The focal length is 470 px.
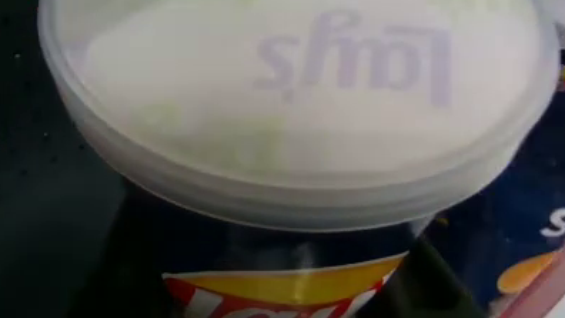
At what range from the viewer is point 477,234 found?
240mm

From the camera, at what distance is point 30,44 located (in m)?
0.302

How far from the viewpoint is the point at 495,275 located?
9.82 inches

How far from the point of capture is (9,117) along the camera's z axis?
31.9 cm

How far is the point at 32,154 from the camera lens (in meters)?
0.346

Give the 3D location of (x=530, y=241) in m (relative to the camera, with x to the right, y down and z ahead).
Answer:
(0.114, 0.039, 0.228)

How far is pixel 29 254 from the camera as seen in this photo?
30.7 centimetres

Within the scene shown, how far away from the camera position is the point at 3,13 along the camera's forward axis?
0.279 m

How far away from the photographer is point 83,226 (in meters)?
0.330

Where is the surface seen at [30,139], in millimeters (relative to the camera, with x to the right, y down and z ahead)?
(-196, -16, 340)

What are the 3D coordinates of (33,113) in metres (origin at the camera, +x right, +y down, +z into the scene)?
(-0.188, -0.035, 0.331)

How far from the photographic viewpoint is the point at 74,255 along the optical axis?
31.0cm

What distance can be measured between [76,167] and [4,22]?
0.132m
